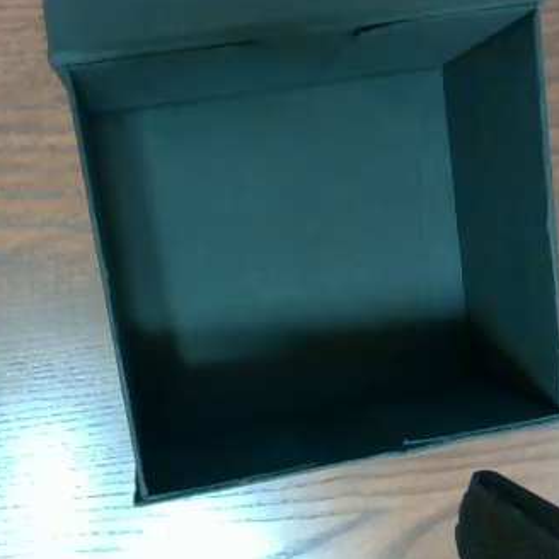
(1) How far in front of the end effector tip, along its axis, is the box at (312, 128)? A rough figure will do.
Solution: Roughly 24 cm
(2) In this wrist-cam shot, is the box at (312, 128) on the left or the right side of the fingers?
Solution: Right
